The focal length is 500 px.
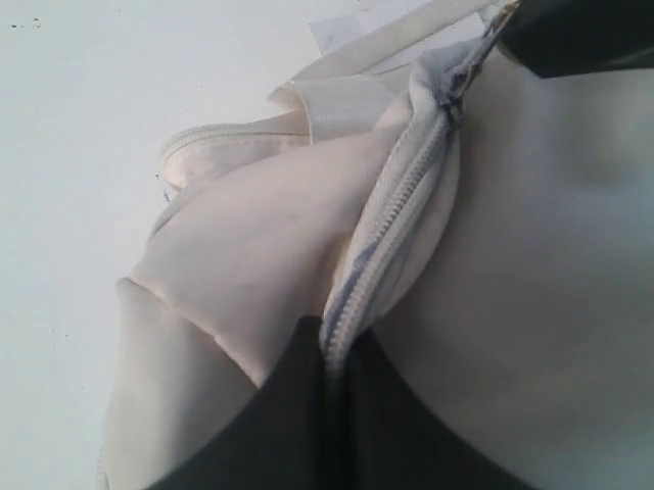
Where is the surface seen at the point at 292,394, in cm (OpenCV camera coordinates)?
(-0.5, 2.8, 8.3)

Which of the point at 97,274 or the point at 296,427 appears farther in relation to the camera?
the point at 97,274

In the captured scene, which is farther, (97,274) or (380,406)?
(97,274)

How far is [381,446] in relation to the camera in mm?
69

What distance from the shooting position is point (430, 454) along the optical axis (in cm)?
6.6

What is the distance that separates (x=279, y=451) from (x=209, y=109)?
0.305 meters

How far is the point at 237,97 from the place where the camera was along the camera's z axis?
0.345 m

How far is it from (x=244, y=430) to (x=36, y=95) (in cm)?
36.6

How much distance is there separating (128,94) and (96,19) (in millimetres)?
72

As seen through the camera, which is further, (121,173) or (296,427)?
(121,173)

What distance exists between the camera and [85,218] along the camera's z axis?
0.328 metres

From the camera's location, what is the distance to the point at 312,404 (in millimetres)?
81

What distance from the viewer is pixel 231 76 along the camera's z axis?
13.79 inches

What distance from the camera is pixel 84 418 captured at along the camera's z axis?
0.288 meters

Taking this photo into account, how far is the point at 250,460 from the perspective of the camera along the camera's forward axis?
0.065 meters

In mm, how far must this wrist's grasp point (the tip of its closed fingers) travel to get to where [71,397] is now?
238

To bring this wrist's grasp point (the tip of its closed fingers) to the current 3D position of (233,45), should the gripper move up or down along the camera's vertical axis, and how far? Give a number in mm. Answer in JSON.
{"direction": "up", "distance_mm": 157}

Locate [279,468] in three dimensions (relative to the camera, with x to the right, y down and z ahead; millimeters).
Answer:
(-6, 31, 63)

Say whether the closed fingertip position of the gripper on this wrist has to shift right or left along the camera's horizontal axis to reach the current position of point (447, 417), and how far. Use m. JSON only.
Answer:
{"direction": "right", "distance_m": 0.040}

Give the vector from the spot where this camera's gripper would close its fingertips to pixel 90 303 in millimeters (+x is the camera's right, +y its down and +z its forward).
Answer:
(-145, 18, 190)

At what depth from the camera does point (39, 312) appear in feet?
1.018

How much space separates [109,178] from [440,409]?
0.260 metres

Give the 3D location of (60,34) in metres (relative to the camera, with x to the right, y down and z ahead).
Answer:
(-0.195, -0.139, 0.374)

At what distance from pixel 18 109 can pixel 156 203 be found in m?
0.131

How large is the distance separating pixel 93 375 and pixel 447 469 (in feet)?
0.927
